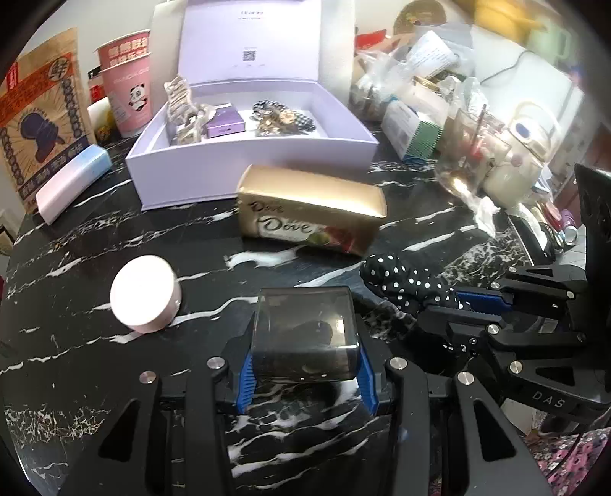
**Question:** Would shoving the round white compact at x=145, y=292 rightward bring it closer to the middle of the picture?
A) yes B) no
**Answer:** A

**Question:** If this photo were printed as a transparency, would the green striped box at x=416, y=134 appear on the right or left when viewed face-up?
A) left B) right
**Answer:** B

**Question:** A hand reaching in from which edge of the photo is more likely to knock the green striped box at x=416, y=134, right or left?
A) left B) right
**Answer:** B

